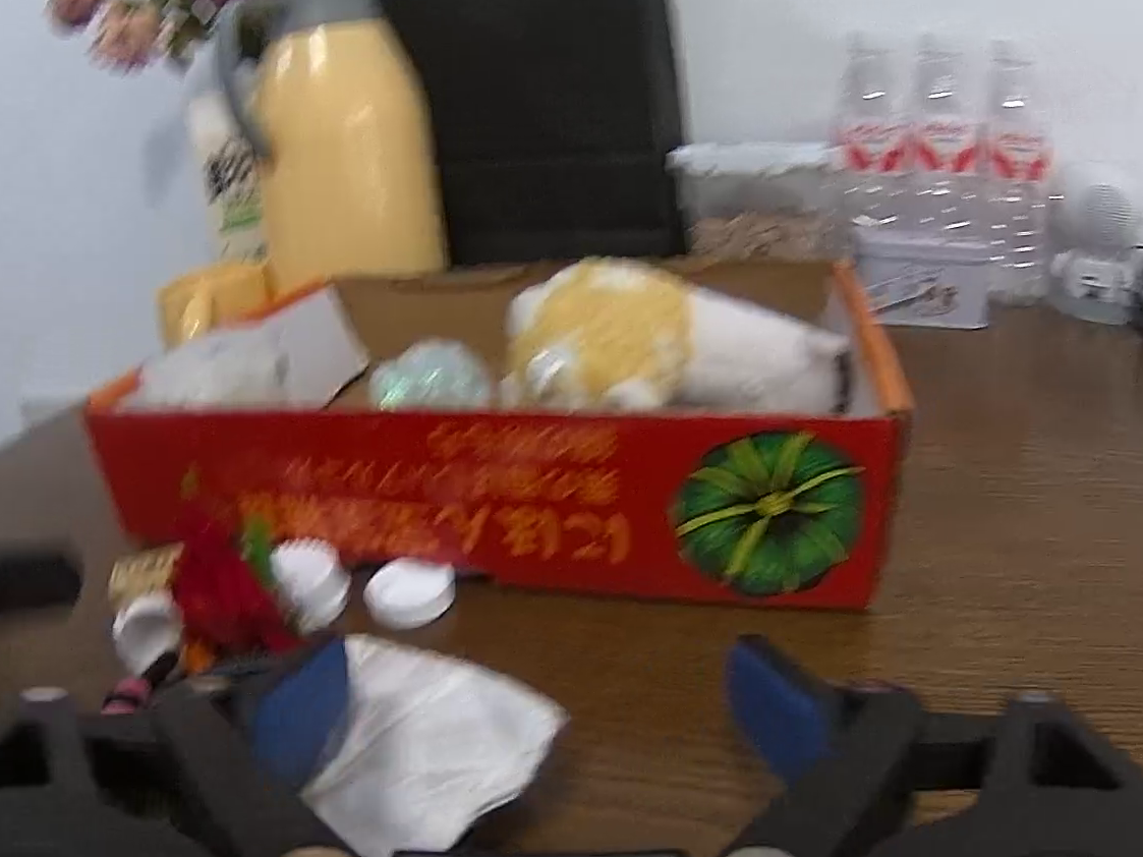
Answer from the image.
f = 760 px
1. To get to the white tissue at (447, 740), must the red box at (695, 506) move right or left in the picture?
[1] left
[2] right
[1]
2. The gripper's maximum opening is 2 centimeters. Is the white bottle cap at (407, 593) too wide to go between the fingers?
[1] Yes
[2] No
[1]
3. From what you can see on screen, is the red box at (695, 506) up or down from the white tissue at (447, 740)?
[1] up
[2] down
[1]
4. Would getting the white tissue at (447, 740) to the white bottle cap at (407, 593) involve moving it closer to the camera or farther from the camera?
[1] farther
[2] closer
[1]
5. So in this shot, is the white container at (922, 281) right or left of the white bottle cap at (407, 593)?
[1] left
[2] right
[2]
